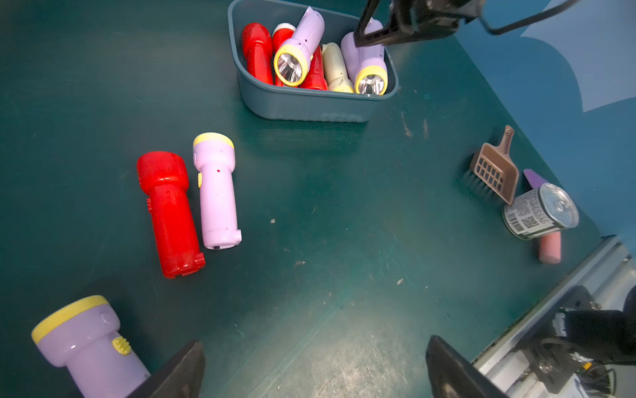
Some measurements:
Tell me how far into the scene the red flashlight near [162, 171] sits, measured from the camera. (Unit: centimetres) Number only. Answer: 22.0
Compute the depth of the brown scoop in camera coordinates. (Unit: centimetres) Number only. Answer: 41.4
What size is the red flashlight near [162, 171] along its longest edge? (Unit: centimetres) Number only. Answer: 11.8
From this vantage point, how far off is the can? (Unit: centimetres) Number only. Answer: 33.8
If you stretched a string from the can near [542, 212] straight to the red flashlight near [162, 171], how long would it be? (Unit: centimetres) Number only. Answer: 51.3
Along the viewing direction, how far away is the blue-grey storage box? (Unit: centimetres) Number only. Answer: 29.7
